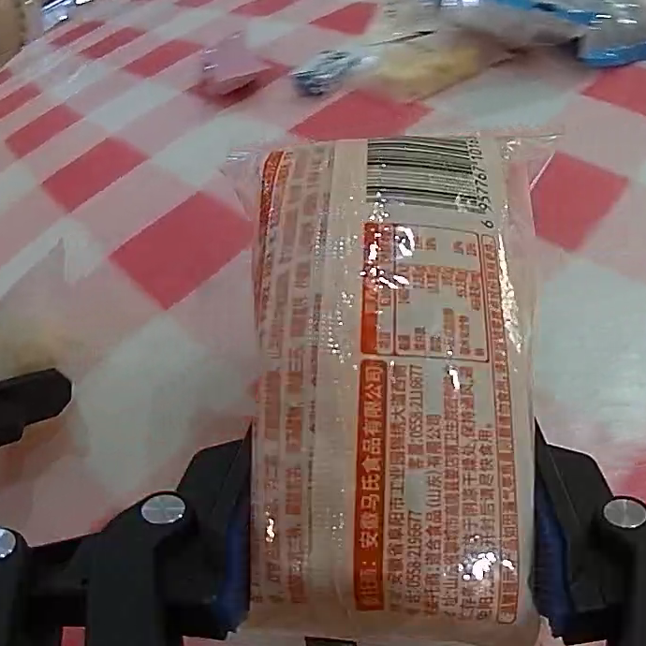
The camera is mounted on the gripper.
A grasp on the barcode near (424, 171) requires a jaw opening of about 2.5 centimeters.
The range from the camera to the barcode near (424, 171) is 12.2 centimeters.
